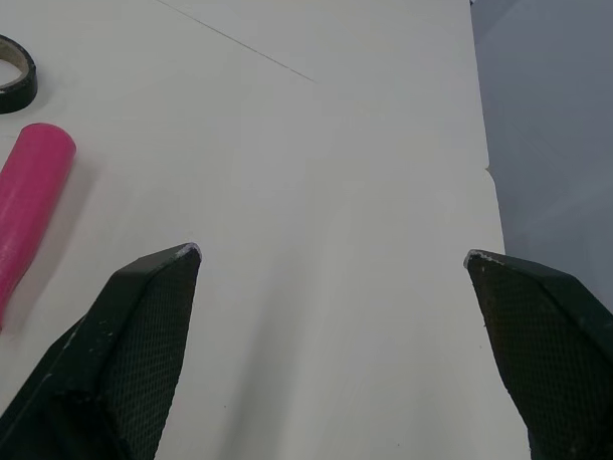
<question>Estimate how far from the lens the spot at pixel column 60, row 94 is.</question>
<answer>19.9 cm</answer>
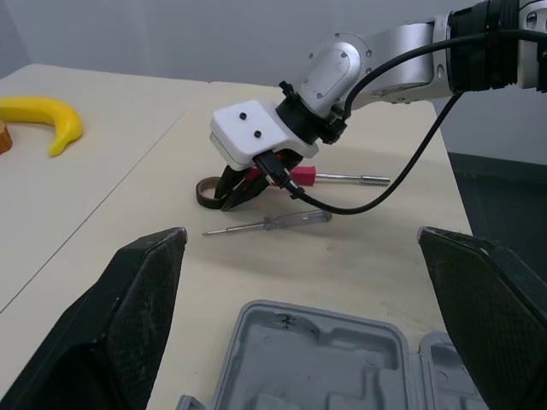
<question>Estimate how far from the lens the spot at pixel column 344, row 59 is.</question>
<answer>25.9 cm</answer>
